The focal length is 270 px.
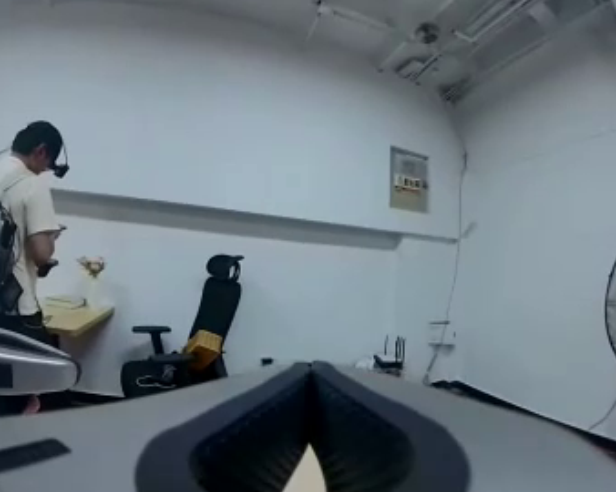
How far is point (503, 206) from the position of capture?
2.08 m

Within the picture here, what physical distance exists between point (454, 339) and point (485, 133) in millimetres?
2002

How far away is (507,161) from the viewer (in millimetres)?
2032

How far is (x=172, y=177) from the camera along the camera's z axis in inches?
65.77

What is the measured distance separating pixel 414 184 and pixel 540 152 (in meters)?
1.10

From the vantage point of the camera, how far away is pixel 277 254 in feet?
6.63

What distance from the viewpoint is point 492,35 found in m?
1.78

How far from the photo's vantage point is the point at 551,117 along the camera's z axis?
63.40 inches

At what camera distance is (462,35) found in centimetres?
168.8

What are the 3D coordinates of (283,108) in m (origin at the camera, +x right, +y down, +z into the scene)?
(-0.189, -1.046, 1.938)

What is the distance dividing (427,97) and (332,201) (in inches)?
63.60

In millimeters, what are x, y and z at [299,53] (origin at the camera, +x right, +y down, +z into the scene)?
(-71, -1608, 1996)

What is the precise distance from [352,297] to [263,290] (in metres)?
0.73

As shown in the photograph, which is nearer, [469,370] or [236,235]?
[236,235]

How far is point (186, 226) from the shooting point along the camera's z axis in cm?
180.5

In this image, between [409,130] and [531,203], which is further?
[409,130]

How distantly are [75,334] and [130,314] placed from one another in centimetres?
60.4

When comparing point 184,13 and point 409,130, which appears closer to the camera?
point 184,13

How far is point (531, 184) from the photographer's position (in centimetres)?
183.5

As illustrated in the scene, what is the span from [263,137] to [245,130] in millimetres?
141

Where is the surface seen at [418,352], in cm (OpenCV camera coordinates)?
(98.9, 97.2, 232.2)
